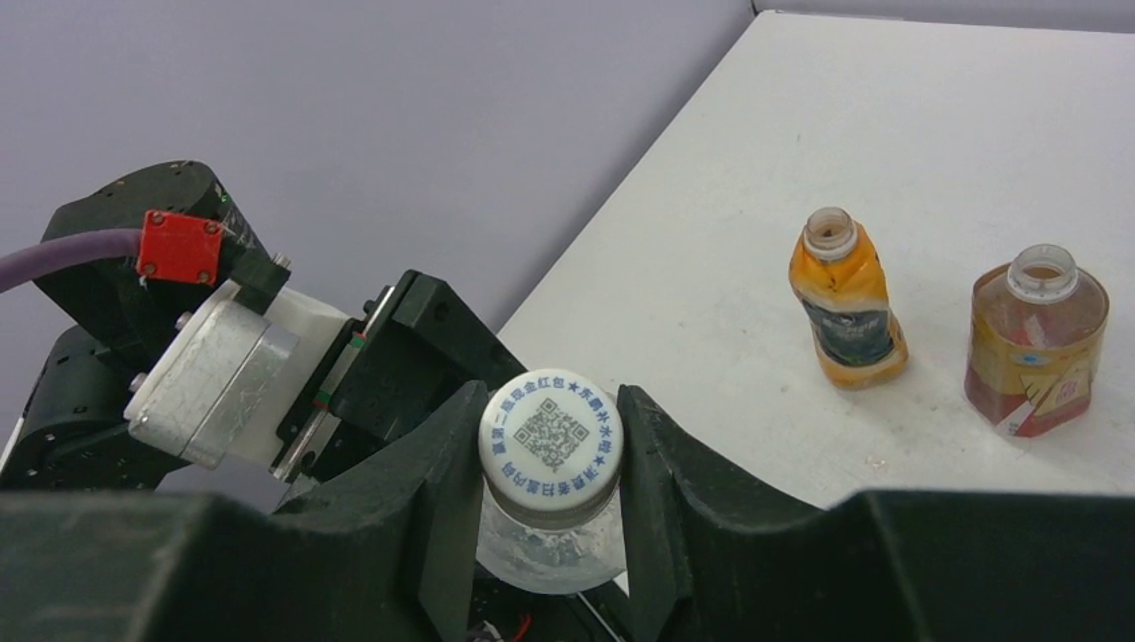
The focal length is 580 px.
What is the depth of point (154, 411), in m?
0.149
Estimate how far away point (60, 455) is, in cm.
24.2
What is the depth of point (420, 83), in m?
0.593
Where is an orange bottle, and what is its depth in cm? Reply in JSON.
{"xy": [837, 280], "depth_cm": 36.9}
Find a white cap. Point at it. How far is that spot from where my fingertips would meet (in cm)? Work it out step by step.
Where the fingertips would meet: pixel (551, 391), depth ≈ 14.9 cm
White cap: pixel (549, 440), depth ≈ 11.2 cm
Forward = object depth - fingertip depth = 11.2 - 14.9 = -3.7 cm
Right of the fingertips ≈ 0.0 cm
Down from the fingertips ≈ 0.5 cm
Total distance = sqrt(forward^2 + right^2 + down^2) = sqrt((-3.7)^2 + 0.0^2 + 0.5^2) = 3.7 cm
